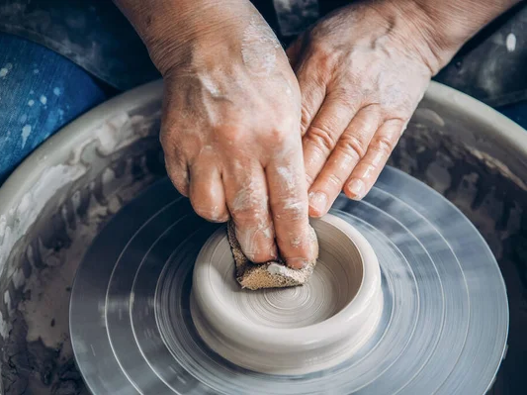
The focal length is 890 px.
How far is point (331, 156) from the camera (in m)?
0.662
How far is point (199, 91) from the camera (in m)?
0.617
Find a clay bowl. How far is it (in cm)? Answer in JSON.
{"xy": [290, 310], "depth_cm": 64.7}
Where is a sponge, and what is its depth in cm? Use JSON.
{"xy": [268, 268], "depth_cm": 62.4}
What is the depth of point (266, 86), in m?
0.613
